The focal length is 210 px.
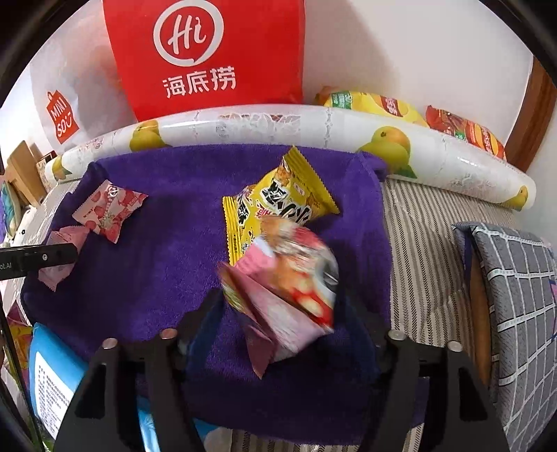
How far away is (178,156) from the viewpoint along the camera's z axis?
190 mm

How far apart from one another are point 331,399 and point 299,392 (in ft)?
0.069

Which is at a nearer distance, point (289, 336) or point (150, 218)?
point (289, 336)

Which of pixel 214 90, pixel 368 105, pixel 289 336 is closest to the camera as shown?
pixel 289 336

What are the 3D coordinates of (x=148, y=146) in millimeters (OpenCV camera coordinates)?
(-146, -98, 184)

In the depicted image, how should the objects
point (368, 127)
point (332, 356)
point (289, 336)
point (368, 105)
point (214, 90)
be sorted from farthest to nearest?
point (368, 105), point (214, 90), point (368, 127), point (332, 356), point (289, 336)

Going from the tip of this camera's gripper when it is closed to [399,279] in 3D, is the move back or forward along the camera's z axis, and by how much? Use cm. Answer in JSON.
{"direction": "forward", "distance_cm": 2.1}

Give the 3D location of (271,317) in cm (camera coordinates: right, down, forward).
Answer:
(-0.5, 3.7, 9.2)

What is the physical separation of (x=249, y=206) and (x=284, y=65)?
0.151m

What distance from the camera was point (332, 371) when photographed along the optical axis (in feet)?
0.368

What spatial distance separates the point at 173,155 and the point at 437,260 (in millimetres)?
276

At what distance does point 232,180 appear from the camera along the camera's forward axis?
0.192 meters

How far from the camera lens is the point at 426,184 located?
0.200m

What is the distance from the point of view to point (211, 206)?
18.2 centimetres

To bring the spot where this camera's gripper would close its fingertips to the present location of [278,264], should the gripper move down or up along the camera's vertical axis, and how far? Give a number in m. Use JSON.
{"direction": "up", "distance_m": 0.024}

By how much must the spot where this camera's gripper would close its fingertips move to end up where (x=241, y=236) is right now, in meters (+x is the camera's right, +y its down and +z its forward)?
(-0.030, -0.037, 0.018)

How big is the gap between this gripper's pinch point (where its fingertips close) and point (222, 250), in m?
0.061

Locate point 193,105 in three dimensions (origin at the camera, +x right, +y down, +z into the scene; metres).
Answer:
(-0.105, -0.153, 0.201)

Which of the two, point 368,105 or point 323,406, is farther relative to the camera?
point 368,105

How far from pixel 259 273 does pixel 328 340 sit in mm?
67

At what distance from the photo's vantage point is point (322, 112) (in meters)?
0.166

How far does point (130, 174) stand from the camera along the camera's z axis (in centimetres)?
19.7

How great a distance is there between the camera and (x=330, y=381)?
10.9 centimetres

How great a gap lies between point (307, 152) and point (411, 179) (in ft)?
0.395

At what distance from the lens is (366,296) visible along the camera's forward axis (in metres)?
0.118

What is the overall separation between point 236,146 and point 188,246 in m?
0.100

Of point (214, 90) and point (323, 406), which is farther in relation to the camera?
point (214, 90)
